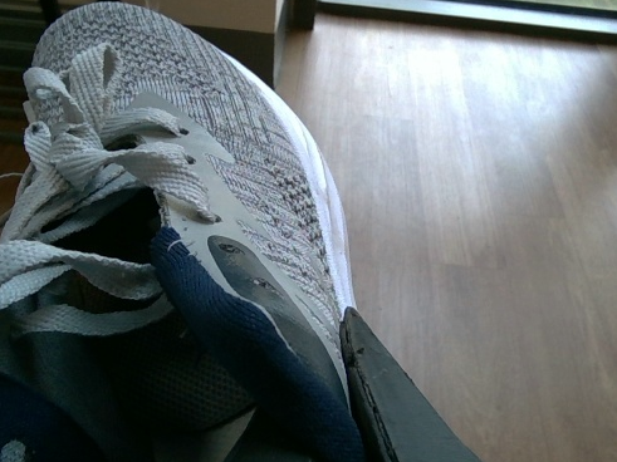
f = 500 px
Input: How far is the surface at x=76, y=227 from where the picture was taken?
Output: approx. 10.6 cm
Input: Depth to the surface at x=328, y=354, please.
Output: approx. 7.9 cm
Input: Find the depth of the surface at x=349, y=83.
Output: approx. 101.0 cm
